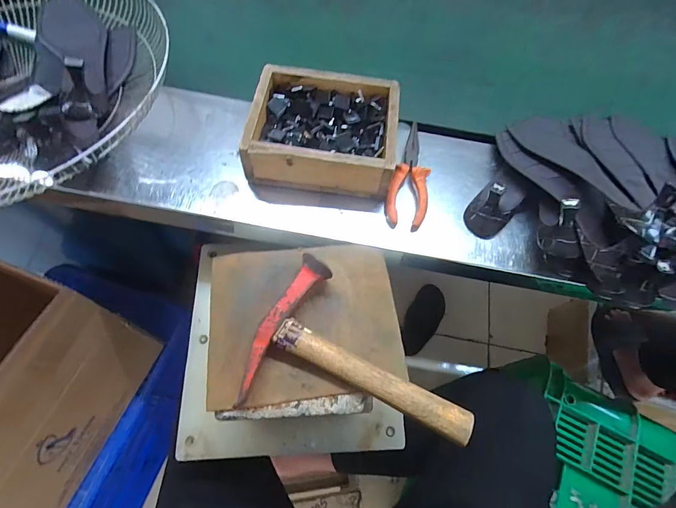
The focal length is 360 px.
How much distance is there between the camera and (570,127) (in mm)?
524

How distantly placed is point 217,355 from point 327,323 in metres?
0.108

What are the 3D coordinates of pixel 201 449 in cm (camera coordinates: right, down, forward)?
(-16.6, 23.7, 43.3)

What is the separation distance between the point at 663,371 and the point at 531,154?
1.066 metres

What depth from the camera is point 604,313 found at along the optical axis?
0.956 metres

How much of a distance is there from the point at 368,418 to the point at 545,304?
3.391ft

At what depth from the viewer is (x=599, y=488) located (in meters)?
0.533

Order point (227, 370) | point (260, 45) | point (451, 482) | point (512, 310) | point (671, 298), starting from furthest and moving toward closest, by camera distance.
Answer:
point (512, 310)
point (260, 45)
point (451, 482)
point (671, 298)
point (227, 370)

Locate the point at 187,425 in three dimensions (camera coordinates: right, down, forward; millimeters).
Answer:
(-188, 214, 448)

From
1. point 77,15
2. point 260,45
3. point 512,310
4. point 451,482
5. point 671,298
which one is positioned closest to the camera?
point 671,298

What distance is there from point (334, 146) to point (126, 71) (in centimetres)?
32.5

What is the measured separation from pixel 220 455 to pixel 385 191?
38.0 cm

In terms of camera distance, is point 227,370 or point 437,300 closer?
point 227,370

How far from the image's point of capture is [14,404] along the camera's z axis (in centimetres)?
50.1

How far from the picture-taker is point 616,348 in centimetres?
91.6

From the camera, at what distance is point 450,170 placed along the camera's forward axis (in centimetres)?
48.4

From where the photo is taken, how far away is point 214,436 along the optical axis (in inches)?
17.32

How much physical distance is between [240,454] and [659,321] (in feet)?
4.197

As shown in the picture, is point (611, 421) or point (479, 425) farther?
point (611, 421)

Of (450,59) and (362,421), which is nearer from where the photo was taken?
(362,421)

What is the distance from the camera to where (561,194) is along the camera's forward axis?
16.38 inches

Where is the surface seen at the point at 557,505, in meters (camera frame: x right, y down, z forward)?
(0.323, 0.369, 0.525)

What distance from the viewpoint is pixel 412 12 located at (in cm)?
74.4
